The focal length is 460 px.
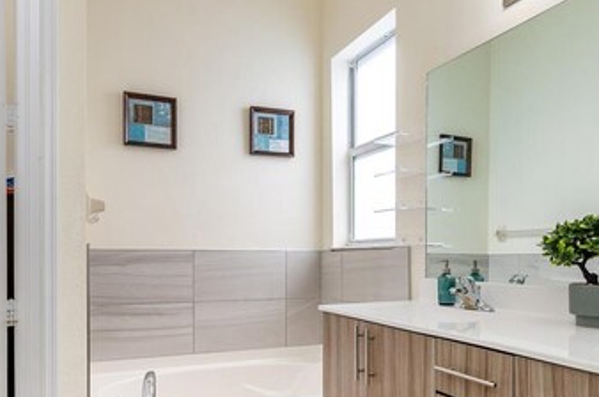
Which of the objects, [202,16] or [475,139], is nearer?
[475,139]

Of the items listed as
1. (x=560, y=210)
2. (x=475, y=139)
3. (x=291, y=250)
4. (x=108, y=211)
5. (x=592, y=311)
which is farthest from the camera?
(x=291, y=250)

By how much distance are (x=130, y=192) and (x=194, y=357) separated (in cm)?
101

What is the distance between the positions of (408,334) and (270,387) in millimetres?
1450

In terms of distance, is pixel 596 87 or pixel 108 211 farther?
pixel 108 211

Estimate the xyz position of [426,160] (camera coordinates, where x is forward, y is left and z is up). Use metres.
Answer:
(2.24, -0.58, 0.16)

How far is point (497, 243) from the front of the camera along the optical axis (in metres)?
1.88

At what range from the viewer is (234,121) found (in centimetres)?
284

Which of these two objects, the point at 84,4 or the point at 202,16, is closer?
the point at 84,4

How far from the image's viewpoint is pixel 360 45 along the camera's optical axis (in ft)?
9.34

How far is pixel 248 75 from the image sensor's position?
9.53 ft

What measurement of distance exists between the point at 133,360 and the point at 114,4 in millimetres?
1978

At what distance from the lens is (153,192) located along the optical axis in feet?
8.48

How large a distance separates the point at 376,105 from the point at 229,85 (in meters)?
0.89

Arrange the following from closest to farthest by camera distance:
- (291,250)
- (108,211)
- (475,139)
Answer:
(475,139)
(108,211)
(291,250)

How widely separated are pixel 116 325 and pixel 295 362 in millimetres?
1053

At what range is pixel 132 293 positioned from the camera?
245 centimetres

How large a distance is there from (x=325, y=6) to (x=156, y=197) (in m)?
1.67

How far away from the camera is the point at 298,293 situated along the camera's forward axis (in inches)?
114

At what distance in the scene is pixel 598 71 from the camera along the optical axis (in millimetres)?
1586

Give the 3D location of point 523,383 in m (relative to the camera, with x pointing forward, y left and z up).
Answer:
(1.04, -0.50, -0.42)

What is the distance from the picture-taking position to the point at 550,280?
165cm

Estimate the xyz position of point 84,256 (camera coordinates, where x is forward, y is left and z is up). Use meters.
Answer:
(1.55, 0.76, -0.21)
